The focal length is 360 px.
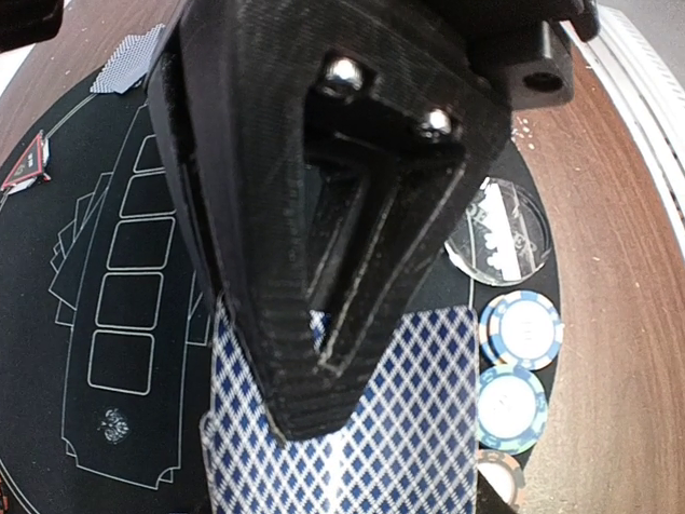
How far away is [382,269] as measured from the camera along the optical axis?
69mm

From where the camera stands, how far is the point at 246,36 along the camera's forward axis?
36 millimetres

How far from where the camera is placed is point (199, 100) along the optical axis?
1.80 inches

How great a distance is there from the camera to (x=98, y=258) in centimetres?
19.7

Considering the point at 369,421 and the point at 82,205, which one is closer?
the point at 369,421

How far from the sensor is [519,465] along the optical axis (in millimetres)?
138

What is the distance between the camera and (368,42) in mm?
44

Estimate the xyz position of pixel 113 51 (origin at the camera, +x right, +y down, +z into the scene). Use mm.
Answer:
(-250, -226, 300)

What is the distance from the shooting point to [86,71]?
0.29 m

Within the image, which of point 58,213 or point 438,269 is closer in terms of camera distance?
point 438,269

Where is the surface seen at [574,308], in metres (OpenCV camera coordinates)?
(0.125, 0.027, 0.168)

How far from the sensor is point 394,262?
0.07 metres

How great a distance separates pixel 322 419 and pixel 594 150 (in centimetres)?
25.6

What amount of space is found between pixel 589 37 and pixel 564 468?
182 mm

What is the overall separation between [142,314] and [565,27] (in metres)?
0.44

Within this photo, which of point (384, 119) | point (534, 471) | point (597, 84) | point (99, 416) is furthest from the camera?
point (597, 84)

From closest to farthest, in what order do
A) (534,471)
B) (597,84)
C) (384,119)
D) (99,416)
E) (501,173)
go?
1. (384,119)
2. (534,471)
3. (99,416)
4. (501,173)
5. (597,84)

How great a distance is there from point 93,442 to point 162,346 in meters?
0.07

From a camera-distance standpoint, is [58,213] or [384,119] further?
[58,213]

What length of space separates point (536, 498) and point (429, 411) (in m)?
0.14

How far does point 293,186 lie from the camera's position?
0.05 metres

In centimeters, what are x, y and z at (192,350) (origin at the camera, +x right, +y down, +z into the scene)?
(-7.7, 4.7, 17.1)

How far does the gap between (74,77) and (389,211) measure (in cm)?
42.0
